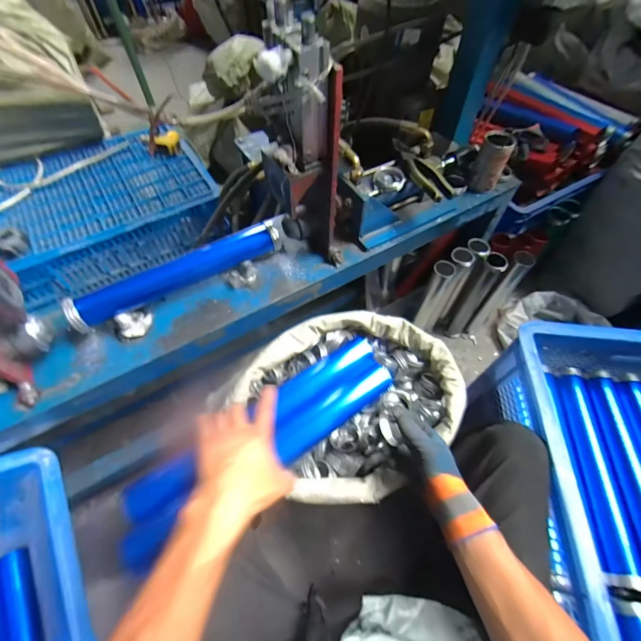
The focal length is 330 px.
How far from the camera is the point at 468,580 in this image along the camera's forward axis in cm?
38.7

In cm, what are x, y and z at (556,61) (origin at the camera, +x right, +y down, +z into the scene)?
(83.1, -91.1, 115.9)

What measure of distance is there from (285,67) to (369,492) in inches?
22.85

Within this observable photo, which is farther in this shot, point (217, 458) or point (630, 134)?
point (630, 134)

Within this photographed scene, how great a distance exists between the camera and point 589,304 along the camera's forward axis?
3.466ft

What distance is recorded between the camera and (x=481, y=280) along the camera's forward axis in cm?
89.8

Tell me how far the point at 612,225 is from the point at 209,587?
1202mm

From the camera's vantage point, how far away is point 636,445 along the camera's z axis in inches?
23.10

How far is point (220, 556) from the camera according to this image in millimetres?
301

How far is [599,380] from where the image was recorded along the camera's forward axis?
645 mm

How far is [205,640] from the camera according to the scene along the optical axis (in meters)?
0.387

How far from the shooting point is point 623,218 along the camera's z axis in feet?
2.885

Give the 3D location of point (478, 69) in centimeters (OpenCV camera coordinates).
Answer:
(31.0, -49.2, 64.6)

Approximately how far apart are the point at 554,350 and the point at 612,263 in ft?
1.898

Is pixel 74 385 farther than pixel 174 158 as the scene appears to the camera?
No

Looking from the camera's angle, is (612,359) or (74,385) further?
(612,359)

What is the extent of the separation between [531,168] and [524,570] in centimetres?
88.8

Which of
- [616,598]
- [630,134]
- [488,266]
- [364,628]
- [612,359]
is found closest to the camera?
[364,628]

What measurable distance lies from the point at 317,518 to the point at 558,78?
5.390 feet

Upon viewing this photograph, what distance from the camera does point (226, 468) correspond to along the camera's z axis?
339 millimetres

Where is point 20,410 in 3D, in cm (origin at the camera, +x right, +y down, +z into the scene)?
(-44.1, 13.2, 48.4)

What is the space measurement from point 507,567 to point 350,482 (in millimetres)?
219

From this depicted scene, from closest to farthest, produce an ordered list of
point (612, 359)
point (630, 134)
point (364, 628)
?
point (364, 628)
point (612, 359)
point (630, 134)
